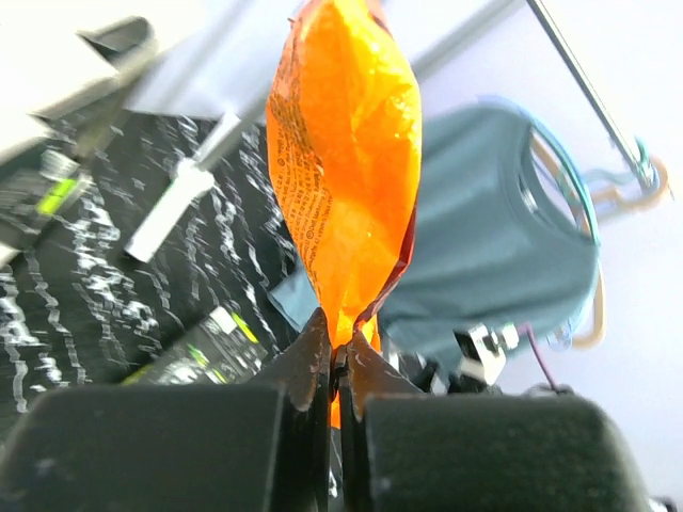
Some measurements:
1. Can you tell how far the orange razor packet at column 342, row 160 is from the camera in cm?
9.8 cm
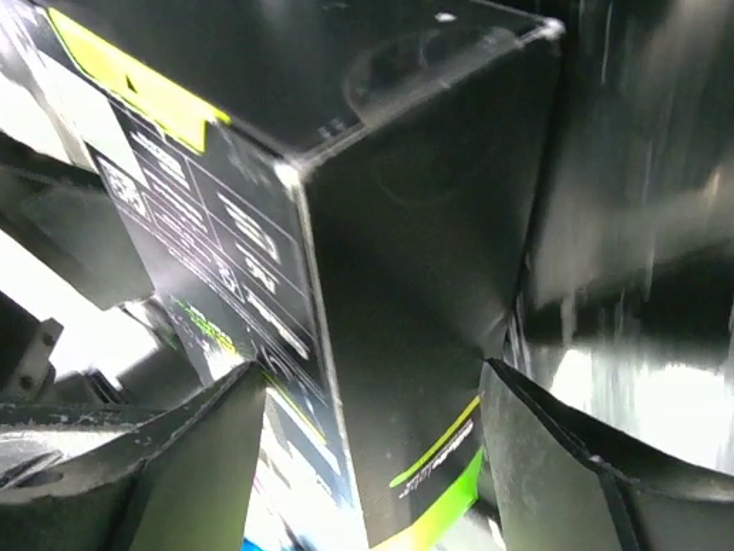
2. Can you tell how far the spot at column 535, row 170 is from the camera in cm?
10.8 cm
